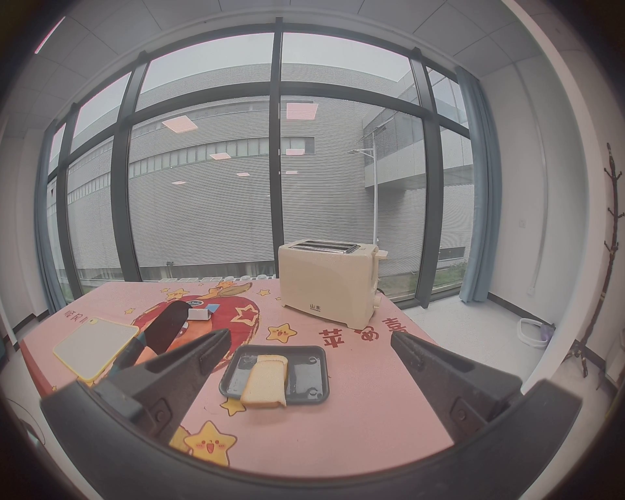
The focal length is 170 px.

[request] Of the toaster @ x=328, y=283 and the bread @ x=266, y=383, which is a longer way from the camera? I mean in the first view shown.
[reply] The toaster
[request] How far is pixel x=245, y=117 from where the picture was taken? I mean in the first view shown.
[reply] Approx. 108.9cm
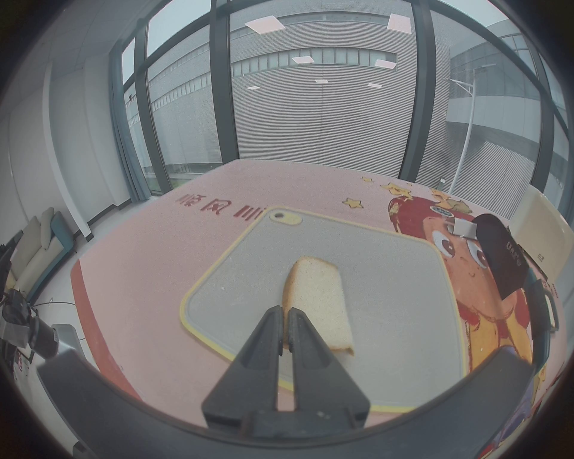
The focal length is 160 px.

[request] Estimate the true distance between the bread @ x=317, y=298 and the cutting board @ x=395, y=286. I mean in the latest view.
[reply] Approx. 8.6cm
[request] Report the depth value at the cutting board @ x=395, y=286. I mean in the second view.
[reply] Approx. 13.0cm
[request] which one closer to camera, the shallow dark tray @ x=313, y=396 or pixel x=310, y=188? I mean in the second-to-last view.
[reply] The shallow dark tray @ x=313, y=396
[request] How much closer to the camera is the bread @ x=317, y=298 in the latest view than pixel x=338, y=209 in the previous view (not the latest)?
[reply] 123.8cm
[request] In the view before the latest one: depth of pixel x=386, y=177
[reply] Approx. 135.1cm
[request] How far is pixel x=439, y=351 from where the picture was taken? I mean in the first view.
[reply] Approx. 6.2cm
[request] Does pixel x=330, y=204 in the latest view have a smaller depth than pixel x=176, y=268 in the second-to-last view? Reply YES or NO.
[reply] YES
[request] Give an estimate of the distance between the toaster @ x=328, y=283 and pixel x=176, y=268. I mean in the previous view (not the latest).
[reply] Approx. 156.9cm
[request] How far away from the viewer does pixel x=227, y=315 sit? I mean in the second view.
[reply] Approx. 11.6cm
